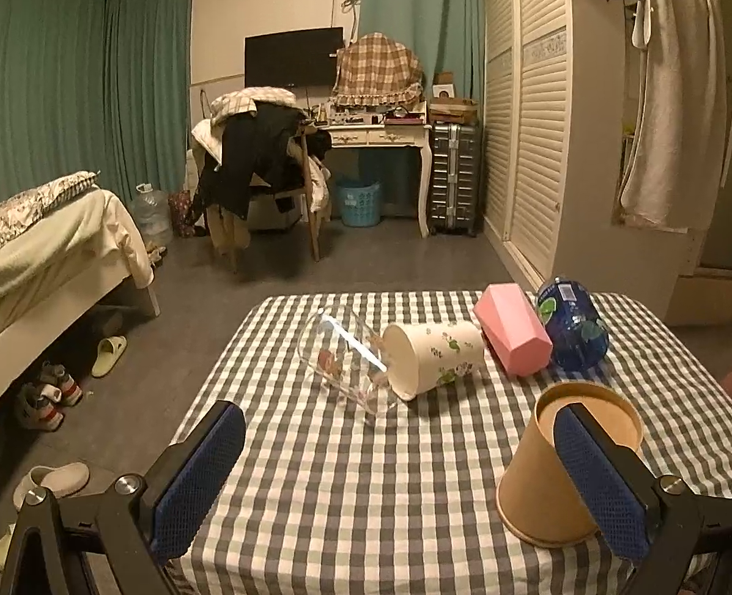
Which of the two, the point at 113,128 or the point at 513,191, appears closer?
the point at 513,191

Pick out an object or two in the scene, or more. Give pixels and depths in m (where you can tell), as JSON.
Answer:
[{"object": "brown paper cup", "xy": [560, 476]}, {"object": "white floral-print cup", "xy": [435, 357], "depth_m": 0.317}, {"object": "blue bottle", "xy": [572, 326], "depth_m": 0.332}, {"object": "clear glass", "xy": [346, 363]}, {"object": "pink faceted cup", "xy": [511, 329], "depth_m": 0.352}, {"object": "checked tablecloth", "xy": [389, 491], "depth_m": 0.250}]

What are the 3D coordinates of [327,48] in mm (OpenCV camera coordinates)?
(-306, -1731, 2211)

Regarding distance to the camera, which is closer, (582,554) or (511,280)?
(582,554)

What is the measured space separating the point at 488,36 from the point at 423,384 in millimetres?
2581

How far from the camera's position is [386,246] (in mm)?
2204

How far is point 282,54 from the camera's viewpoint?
2250 mm

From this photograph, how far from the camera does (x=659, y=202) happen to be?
3.178 ft

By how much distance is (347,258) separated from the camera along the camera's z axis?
6.774 feet

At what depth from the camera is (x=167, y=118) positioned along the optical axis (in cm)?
265.0

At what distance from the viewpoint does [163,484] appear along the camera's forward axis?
0.07 meters

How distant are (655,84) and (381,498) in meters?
1.39

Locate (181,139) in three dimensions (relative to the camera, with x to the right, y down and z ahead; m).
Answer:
(-1.589, -1.326, 2.721)

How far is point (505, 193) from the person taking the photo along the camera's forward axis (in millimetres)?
1938

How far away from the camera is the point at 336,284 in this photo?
1783 millimetres

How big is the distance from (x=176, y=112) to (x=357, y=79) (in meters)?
1.60

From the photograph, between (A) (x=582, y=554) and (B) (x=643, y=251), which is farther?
(B) (x=643, y=251)

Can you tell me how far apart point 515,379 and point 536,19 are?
1.72m
